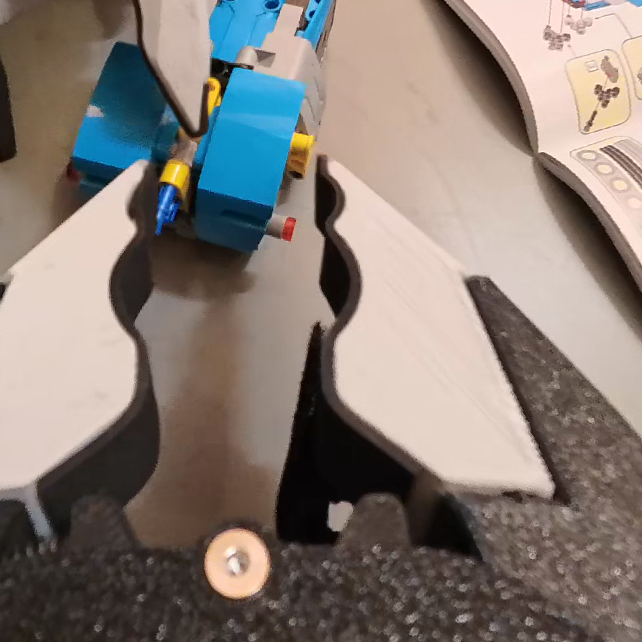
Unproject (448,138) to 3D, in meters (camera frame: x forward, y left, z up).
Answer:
(0.221, -0.052, 0.077)

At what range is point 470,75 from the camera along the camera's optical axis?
0.757 ft

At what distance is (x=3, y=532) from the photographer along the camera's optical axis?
2.32 inches

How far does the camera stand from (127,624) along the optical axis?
0.169 ft

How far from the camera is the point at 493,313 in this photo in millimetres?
91

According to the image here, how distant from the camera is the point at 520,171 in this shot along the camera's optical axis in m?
0.220

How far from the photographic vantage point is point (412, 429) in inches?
2.93

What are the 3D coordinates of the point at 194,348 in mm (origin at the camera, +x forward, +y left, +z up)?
(189, 45, -8)

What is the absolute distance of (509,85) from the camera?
231 mm

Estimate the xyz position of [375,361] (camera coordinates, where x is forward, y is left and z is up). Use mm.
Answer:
(82, -7, -5)

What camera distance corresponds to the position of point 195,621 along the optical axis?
0.172 ft

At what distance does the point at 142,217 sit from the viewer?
0.359ft
